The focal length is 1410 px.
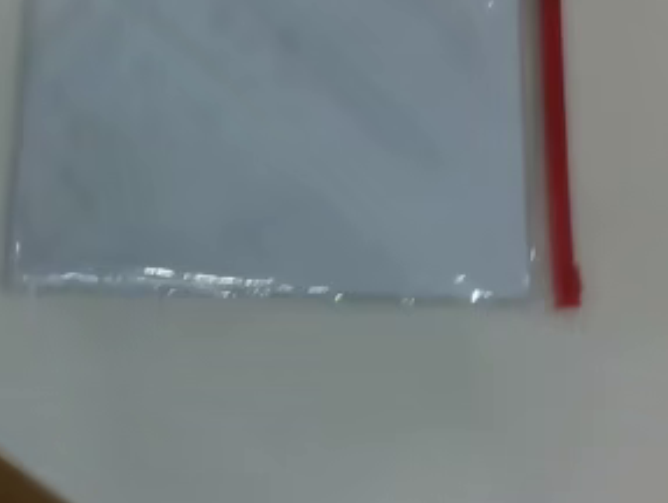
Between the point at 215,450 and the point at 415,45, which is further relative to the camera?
the point at 415,45

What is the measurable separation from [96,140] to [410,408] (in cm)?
17.4

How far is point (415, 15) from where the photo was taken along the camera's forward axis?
2.068ft

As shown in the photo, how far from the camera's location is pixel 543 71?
626 mm

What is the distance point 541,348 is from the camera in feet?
1.916

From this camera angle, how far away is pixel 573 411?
1.890ft

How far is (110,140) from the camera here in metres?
0.600

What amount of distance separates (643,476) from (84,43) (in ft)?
0.961

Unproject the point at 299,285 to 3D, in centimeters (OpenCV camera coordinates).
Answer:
(-1.4, 1.4, 58.5)

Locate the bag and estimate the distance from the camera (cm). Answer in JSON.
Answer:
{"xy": [278, 5], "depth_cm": 62.7}

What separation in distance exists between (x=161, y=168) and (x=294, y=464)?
0.138 meters

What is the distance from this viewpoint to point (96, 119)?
1.978ft

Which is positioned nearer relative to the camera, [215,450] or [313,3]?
[215,450]

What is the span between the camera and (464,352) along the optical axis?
581mm

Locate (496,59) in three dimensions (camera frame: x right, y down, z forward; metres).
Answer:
(0.069, -0.083, 0.626)

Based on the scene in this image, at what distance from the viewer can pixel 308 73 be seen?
0.617 metres

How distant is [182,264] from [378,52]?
128 mm
